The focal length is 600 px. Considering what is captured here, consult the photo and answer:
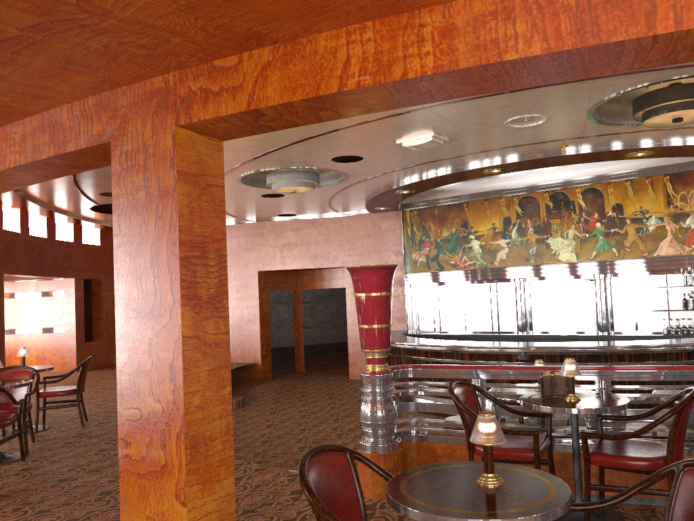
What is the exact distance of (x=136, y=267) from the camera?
2.24 metres

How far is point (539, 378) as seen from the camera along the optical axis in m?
4.13

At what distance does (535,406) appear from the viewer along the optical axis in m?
3.58

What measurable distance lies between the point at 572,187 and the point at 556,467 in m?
7.54

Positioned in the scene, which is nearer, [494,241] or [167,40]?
[167,40]

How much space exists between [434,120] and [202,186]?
445 centimetres

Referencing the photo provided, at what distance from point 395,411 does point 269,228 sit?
31.7 feet

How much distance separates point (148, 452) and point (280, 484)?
2586mm

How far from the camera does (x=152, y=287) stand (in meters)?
2.20

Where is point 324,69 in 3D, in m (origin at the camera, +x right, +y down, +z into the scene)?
(-0.07, -0.63, 1.90)

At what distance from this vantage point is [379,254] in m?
12.7

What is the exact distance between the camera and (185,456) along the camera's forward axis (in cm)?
211

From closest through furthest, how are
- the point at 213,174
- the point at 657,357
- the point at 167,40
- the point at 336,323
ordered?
the point at 167,40 → the point at 213,174 → the point at 657,357 → the point at 336,323

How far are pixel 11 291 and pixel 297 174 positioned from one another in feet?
28.4

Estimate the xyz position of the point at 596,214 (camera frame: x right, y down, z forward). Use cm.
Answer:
(429, -94, 1032)

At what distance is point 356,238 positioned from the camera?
1300 centimetres

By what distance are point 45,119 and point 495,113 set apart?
15.2 ft

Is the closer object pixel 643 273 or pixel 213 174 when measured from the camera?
pixel 213 174

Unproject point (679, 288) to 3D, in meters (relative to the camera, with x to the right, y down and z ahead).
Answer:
(5.38, 0.32, 9.73)

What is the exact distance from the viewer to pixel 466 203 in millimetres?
11778

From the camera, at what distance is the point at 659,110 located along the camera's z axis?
19.1ft

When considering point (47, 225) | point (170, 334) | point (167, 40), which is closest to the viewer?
point (167, 40)

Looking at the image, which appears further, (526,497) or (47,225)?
(47,225)
